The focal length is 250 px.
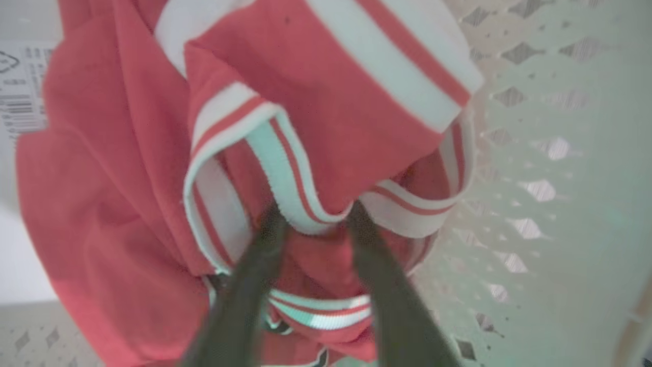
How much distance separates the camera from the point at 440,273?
292 millimetres
